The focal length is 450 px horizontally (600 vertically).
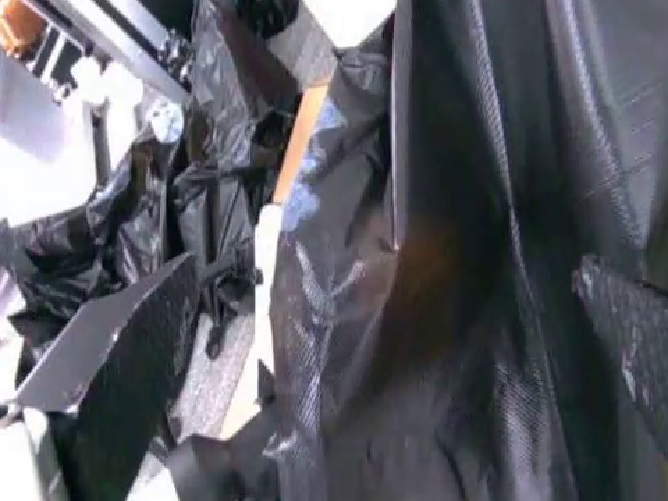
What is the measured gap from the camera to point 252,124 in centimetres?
86.8

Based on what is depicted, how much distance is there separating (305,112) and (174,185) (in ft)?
0.894

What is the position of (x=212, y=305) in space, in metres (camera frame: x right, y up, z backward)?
(-0.244, -0.082, -0.901)

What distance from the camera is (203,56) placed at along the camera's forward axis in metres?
0.917

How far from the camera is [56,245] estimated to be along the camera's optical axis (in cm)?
91.0

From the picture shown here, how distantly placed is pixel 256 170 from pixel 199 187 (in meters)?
0.112

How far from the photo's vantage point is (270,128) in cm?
87.8

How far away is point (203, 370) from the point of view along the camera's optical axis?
89.5 centimetres

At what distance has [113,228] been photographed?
3.016ft

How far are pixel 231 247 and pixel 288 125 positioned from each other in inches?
8.20

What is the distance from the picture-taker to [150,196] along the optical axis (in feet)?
2.917

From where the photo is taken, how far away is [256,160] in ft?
2.768

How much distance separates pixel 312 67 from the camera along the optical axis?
3.229 ft

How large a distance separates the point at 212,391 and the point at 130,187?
13.52 inches

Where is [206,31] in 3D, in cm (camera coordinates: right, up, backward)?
(-25.6, 32.9, -91.0)

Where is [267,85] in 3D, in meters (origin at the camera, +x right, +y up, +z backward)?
(-0.136, 0.252, -0.926)
